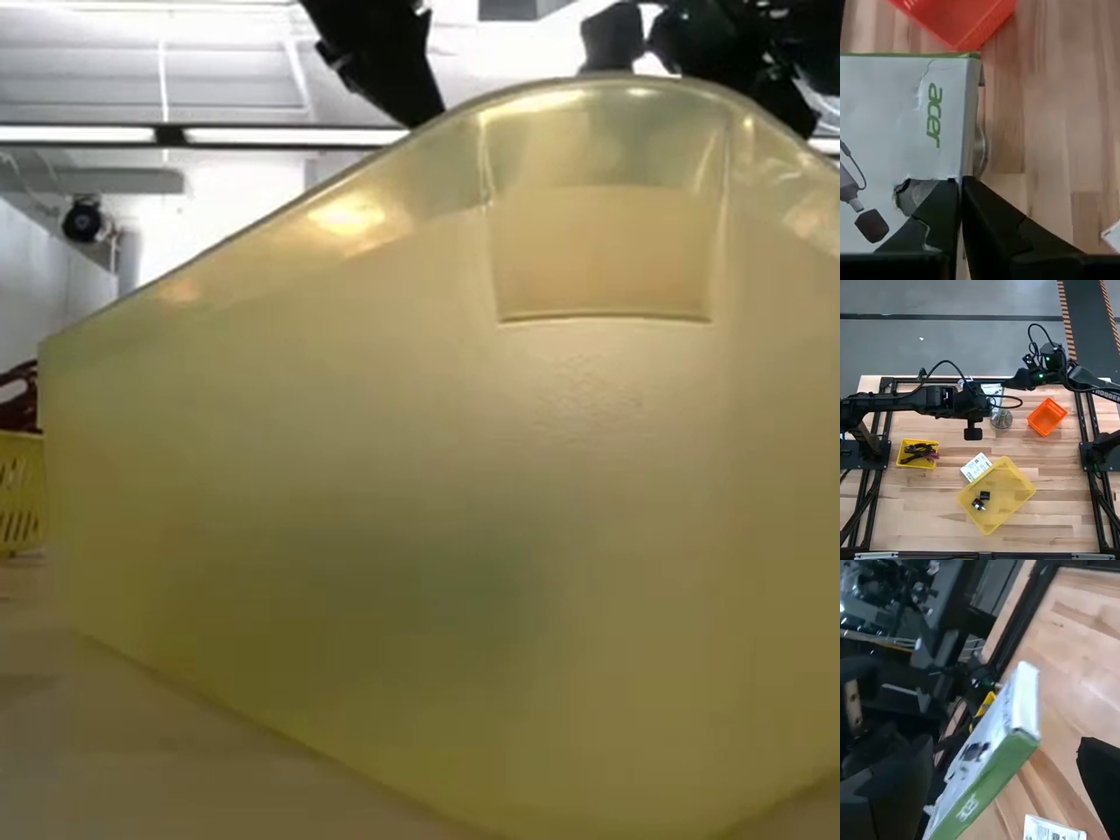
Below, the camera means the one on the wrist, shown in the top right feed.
What distance is the white card box at (847, 141) from the camera at (mm)? 113 millimeters
Relative to the camera, is the orange basket at (954, 2) nearer than the spot at pixel (1045, 98)? no
What's the distance to the spot at pixel (1067, 158) from the camera position (mm)? 345 millimeters
